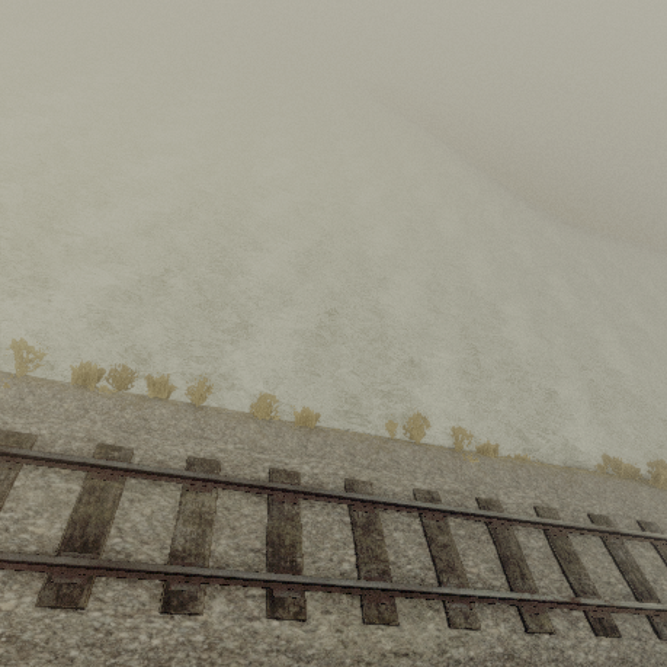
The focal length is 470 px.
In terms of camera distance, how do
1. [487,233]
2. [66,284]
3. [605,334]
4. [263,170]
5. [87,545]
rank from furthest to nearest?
[487,233], [263,170], [605,334], [66,284], [87,545]

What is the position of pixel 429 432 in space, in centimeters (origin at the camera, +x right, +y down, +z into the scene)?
(245, 255, 1183)

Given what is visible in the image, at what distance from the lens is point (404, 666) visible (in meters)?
6.33

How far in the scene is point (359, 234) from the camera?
69.8 ft

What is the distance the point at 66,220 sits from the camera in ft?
47.1

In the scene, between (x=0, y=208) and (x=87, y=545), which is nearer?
(x=87, y=545)

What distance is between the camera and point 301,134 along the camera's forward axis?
32942 mm

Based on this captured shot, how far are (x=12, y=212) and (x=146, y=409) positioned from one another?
9.41 m

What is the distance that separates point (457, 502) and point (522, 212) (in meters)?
31.8

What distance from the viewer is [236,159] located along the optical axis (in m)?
24.1

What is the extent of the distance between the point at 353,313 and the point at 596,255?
25617mm

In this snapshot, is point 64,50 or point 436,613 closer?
point 436,613

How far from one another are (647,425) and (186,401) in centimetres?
1537

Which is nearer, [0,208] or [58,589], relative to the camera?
[58,589]

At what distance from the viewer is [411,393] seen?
42.6 feet

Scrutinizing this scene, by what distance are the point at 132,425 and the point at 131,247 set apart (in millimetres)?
7926

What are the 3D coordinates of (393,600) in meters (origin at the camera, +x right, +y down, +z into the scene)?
(0.90, 4.08, 6.88)

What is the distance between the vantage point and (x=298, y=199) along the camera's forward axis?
73.2 feet

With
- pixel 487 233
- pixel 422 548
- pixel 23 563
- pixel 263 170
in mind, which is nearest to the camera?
pixel 23 563

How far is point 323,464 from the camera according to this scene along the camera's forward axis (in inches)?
342

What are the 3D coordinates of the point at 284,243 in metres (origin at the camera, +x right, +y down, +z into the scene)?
(-1.89, -3.40, 17.94)
